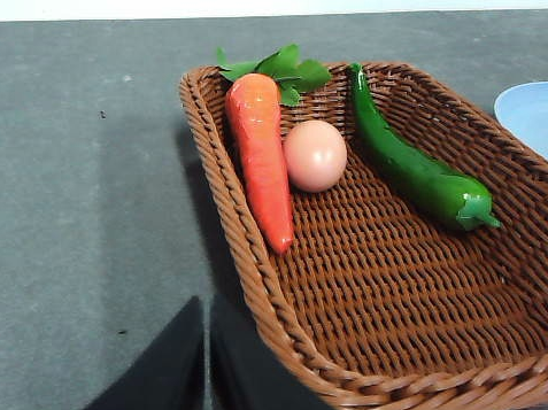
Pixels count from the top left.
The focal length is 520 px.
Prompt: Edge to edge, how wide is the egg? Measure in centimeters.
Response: Approximately 4.0 cm

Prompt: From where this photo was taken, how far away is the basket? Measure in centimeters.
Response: Approximately 27.1 cm

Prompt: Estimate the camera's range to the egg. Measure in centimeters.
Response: Approximately 33.6 cm

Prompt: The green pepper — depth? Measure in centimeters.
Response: Approximately 33.9 cm

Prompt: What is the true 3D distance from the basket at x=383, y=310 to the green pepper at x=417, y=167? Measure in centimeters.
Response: Approximately 11.2 cm

